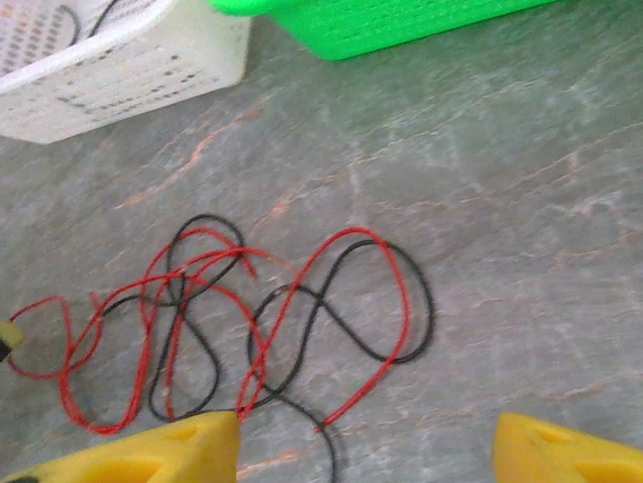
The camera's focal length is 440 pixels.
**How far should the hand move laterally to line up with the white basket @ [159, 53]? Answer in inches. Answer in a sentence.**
Seen from the wrist camera, the white basket @ [159, 53] is offset from the fingertips by 5.8 inches left.

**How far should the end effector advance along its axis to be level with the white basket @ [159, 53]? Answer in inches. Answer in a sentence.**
The forward distance from the fingertips along the gripper's pointing direction to the white basket @ [159, 53] is 11.0 inches.

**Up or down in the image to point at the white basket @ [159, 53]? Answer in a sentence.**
The gripper, to aim squarely at the white basket @ [159, 53], must move in the image up.

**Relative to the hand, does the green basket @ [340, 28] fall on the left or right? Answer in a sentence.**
To bring the tool in line with the green basket @ [340, 28], nudge it left.

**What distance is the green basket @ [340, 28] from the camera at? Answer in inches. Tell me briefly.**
The green basket @ [340, 28] is at a depth of 11.3 inches.

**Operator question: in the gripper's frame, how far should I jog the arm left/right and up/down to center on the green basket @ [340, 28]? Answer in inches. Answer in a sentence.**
It's 0.7 inches left and 3.4 inches up in the gripper's frame.

